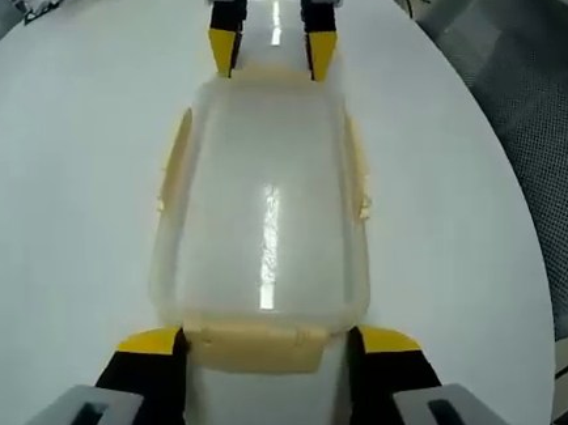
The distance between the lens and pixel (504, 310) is 13 centimeters.
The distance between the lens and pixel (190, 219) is 15 centimeters.
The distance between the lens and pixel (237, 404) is 11 centimeters.
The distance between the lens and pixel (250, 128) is 18 centimeters.
